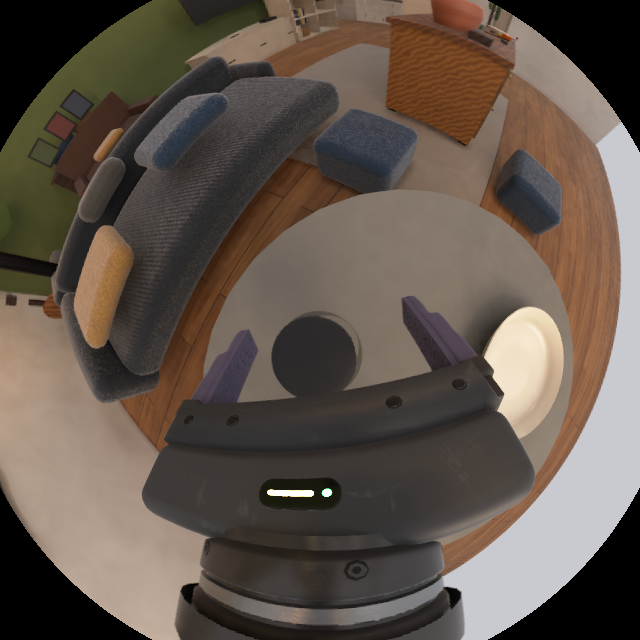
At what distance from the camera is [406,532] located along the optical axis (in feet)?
0.081

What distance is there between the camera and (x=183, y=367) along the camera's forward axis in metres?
1.125

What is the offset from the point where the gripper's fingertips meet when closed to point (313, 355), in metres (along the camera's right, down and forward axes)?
(-0.009, 0.027, 0.034)

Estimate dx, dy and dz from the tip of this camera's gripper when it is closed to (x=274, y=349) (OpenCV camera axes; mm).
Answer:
(-45, 22, 39)

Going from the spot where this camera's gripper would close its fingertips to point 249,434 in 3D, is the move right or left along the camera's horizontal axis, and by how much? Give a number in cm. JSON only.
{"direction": "left", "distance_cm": 2.5}

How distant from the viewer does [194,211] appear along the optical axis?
713mm

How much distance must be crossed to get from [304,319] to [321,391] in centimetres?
6.5

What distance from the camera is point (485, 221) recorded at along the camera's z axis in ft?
0.923

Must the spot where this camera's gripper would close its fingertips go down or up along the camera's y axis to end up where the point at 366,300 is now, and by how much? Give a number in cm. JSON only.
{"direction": "up", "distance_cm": 3.2}

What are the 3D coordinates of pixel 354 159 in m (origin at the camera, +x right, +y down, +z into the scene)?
(0.149, -0.693, 0.754)

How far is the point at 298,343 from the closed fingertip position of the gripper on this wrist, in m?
0.046

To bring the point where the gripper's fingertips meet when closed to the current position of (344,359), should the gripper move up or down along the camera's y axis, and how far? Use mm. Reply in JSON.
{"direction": "down", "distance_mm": 30}

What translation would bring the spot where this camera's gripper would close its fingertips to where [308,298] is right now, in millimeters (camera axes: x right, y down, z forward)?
(-21, -36, 169)

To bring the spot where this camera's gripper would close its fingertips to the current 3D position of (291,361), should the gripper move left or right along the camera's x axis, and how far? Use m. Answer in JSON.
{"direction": "left", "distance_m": 0.029}

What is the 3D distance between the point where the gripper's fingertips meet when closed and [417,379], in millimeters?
97

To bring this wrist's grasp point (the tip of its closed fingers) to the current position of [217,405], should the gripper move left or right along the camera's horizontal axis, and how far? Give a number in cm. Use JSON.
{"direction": "left", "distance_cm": 4.1}

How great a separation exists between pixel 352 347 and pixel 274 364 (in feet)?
0.234

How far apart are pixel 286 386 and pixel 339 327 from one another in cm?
7.2

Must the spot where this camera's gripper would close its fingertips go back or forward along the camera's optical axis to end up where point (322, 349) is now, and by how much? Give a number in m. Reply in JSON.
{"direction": "forward", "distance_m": 0.033}

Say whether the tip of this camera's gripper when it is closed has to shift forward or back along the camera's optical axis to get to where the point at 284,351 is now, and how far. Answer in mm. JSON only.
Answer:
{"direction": "forward", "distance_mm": 38}
